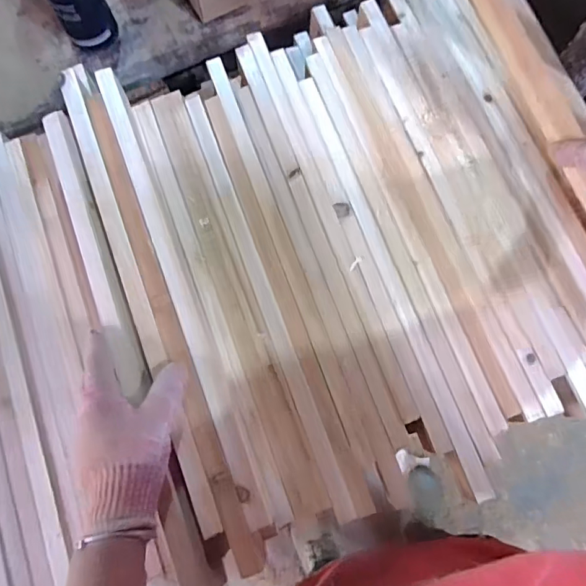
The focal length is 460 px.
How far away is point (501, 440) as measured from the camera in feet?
4.357

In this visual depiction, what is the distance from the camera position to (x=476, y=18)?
23.11 inches

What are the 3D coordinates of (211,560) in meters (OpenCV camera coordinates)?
(-0.073, 0.240, 0.411)

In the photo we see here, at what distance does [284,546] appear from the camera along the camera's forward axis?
1.223 meters

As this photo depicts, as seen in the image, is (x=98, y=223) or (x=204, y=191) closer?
(x=98, y=223)

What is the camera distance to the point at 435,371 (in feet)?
1.536

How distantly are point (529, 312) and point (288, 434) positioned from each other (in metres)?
0.281

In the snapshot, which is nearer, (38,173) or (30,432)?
(30,432)

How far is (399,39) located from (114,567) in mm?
630

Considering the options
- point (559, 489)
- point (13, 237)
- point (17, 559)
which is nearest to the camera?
point (17, 559)

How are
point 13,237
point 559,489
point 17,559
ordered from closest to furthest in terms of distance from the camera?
point 17,559 → point 13,237 → point 559,489

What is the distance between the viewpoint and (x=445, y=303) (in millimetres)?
484

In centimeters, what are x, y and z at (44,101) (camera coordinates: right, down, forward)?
(-37.3, -28.9, 69.0)

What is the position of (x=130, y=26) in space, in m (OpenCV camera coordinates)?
(-0.256, -0.419, 0.720)

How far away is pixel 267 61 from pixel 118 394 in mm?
431

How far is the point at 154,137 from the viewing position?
541mm

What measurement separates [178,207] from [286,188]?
0.407ft

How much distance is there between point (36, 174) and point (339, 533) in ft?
3.606

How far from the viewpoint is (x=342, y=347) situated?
0.478 m

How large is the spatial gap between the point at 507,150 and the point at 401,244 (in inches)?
6.88

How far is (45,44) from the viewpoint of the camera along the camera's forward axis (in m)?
0.711

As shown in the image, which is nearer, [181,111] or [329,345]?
[329,345]

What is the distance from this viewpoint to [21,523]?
1.439 ft
